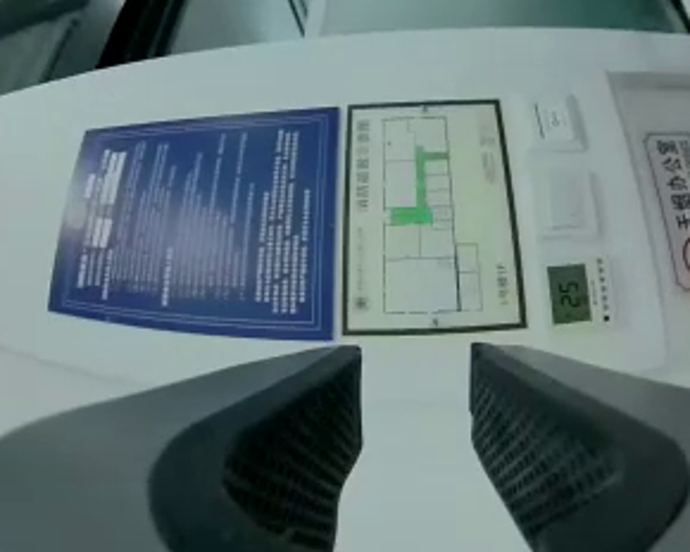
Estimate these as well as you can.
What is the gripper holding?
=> The gripper isn't holding anything.
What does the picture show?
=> A gripper's two dark fingers point toward a white wall with a blue notice, a framed floor plan, switches and a small digital display.
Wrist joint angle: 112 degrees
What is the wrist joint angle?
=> The wrist joint angle is 112 degrees.
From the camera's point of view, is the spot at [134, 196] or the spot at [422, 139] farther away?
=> The spot at [134, 196].
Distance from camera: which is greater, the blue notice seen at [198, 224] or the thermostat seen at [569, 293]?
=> The blue notice.
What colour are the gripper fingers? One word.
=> Black
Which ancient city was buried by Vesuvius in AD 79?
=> Pompeii
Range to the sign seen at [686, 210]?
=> Roughly 37.9 cm.
